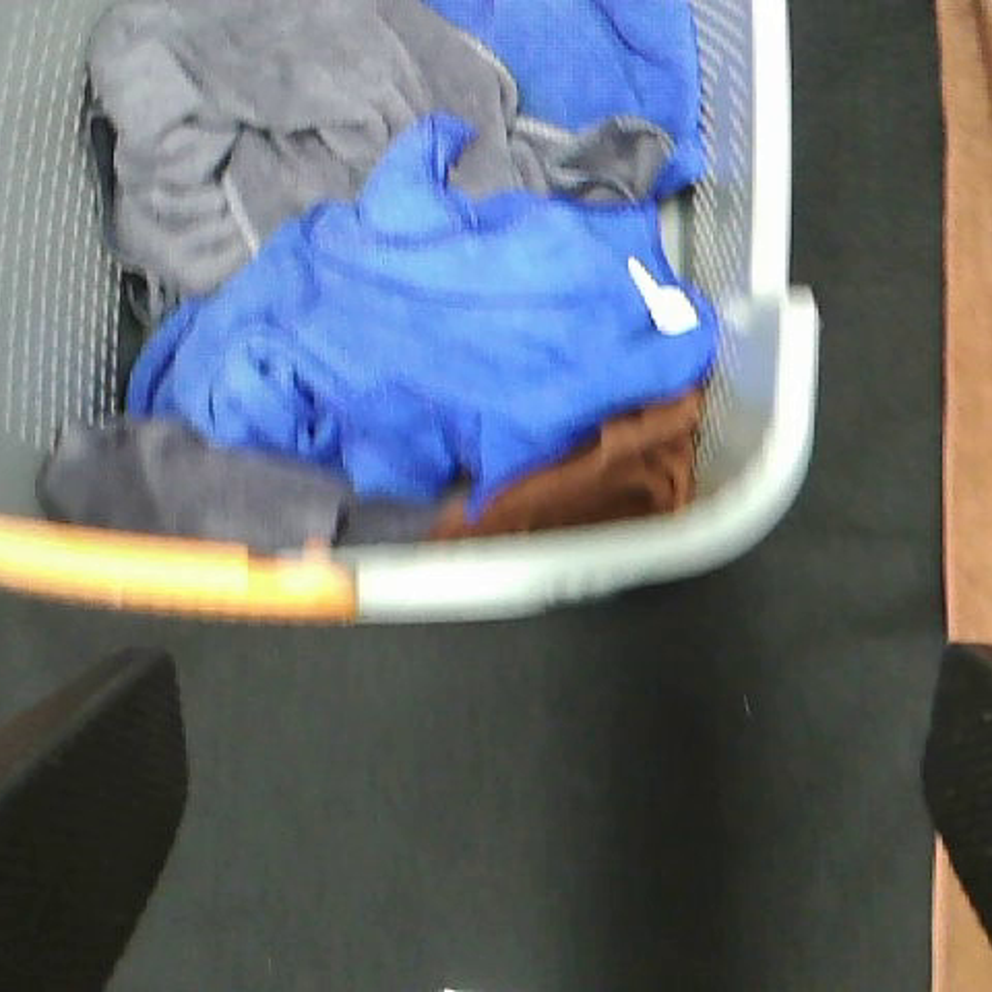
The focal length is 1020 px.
move needed by the fingertips to reach the basket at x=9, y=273, gripper frame
(in mm) Answer in a sentence.

The move is 192 millimeters left, 1 millimeter up and 267 millimeters forward.

How far forward along the gripper's axis does the towel at x=422, y=335 sit relative to the gripper's fingertips? (in mm) Tell me briefly.

That'd be 266 millimeters.

Looking down from my wrist, is the towel at x=422, y=335 off to my left? Yes or no?

yes

